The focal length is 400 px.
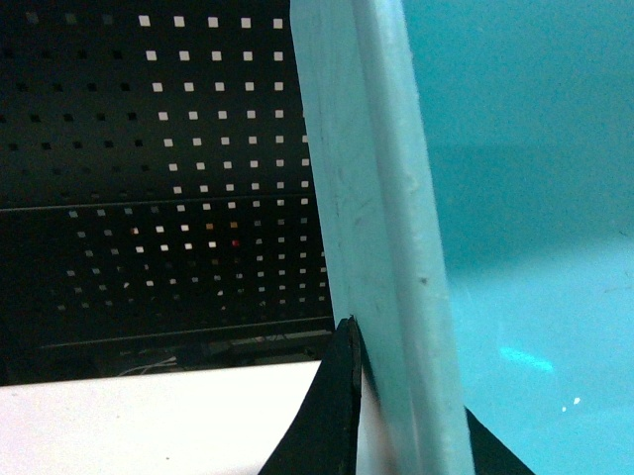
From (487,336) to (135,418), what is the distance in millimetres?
381

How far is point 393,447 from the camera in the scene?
7.8cm

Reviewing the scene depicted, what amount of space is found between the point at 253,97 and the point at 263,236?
271 millimetres

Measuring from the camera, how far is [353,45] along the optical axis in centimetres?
6.4

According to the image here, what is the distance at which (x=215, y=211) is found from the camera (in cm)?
58.2

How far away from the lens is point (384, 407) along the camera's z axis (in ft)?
0.264

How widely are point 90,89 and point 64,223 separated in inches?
7.88

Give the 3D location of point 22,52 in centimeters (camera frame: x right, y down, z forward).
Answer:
(-32.3, -20.7, 42.4)

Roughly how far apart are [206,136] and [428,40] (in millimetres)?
445

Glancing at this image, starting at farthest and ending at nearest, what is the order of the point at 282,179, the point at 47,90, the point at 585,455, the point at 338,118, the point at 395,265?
the point at 282,179 → the point at 47,90 → the point at 585,455 → the point at 338,118 → the point at 395,265

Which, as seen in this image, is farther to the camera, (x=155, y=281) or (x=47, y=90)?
(x=155, y=281)

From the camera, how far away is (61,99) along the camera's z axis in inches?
18.04

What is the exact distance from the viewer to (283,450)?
6.2 centimetres

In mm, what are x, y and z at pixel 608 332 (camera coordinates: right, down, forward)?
(108, 33, 152)

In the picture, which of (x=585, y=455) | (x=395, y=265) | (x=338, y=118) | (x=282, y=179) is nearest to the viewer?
(x=395, y=265)

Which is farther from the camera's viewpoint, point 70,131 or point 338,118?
point 70,131

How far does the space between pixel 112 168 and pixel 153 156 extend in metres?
0.055

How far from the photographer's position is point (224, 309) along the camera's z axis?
678 millimetres

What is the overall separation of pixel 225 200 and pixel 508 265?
0.480m

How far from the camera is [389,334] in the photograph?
0.072 meters

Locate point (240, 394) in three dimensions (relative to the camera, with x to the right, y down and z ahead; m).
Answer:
(-0.097, 0.168, 0.453)

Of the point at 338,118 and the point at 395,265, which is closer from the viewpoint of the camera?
the point at 395,265

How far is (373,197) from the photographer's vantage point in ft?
0.225
